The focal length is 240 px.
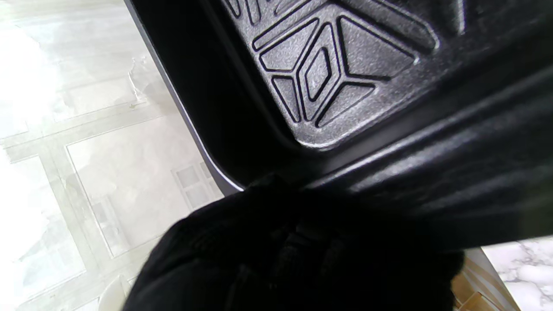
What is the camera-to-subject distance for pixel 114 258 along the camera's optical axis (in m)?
0.403

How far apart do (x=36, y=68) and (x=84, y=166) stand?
22.3cm

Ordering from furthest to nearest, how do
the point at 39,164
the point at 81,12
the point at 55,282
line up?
the point at 81,12
the point at 39,164
the point at 55,282

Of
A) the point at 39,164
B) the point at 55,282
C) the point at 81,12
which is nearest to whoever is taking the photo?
the point at 55,282

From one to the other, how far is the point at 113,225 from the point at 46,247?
0.099 metres

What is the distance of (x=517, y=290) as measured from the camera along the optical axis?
13.41 inches

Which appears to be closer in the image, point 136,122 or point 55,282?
point 55,282

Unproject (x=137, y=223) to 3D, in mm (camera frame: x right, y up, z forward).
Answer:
(-244, -106, 427)

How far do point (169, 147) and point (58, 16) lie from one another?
0.377m

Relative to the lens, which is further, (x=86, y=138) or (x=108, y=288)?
(x=86, y=138)

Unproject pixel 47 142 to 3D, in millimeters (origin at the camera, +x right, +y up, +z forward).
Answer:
(-401, 41, 417)

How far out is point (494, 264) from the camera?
14.07 inches

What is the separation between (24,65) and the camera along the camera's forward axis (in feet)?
1.455

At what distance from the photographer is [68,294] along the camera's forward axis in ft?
1.224

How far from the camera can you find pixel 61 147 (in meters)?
0.422

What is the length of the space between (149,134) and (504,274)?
0.653 meters

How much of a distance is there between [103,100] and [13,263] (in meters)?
0.311

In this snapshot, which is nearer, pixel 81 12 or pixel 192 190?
pixel 192 190

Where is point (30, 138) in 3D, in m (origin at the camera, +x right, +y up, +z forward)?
(-0.427, 0.048, 0.411)

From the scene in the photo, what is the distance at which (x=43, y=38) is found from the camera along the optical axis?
471 mm

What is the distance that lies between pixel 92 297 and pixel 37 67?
1.451 feet

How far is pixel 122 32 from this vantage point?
0.528 metres

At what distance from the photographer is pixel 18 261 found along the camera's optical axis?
36.6cm
